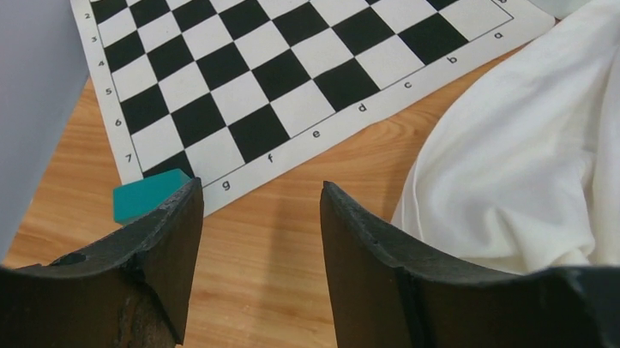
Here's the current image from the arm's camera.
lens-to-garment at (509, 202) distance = 17.4 cm.
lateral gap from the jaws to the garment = Right 11.7 cm.
